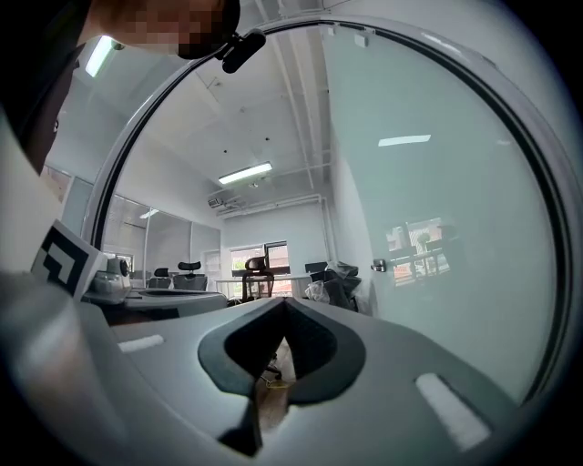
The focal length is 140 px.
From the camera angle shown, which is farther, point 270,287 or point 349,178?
point 349,178

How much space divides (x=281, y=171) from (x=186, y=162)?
2.628 metres

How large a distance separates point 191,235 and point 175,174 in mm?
1610

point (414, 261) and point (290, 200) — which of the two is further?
point (290, 200)

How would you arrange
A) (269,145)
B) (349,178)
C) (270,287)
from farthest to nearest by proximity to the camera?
1. (269,145)
2. (349,178)
3. (270,287)

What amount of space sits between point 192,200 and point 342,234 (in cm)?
400.5

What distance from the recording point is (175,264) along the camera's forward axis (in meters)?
2.600

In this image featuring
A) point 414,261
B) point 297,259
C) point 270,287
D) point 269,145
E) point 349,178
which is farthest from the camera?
point 297,259

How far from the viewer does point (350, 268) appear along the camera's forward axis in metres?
1.700

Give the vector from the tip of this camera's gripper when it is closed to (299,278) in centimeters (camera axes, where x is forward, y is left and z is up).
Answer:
(347.3, -24.7, -122.3)

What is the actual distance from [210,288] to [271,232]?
2.494 metres

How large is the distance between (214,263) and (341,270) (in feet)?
12.226

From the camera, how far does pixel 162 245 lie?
235.5 centimetres

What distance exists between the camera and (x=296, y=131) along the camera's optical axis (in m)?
2.430

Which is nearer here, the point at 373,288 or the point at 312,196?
the point at 373,288

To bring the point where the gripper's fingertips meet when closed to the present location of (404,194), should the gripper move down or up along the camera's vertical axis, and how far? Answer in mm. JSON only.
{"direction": "up", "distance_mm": 187}

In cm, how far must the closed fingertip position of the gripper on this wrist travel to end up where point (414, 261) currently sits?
54.9

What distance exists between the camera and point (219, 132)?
86.43 inches

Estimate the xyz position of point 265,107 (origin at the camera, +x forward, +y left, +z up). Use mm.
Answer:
(1855, 421, 2112)

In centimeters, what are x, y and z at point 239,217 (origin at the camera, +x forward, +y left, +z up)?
(447.9, 173.2, 49.3)

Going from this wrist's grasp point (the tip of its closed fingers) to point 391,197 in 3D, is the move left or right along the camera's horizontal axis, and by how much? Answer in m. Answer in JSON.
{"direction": "right", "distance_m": 0.435}

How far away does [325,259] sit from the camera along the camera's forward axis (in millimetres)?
3583

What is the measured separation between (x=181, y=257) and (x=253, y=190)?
286.8 cm

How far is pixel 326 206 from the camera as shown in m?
3.800

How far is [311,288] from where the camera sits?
196.7cm

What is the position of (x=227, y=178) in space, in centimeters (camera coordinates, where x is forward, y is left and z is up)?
(257.0, 128.8, 108.1)

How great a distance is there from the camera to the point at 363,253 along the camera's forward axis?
1794 millimetres
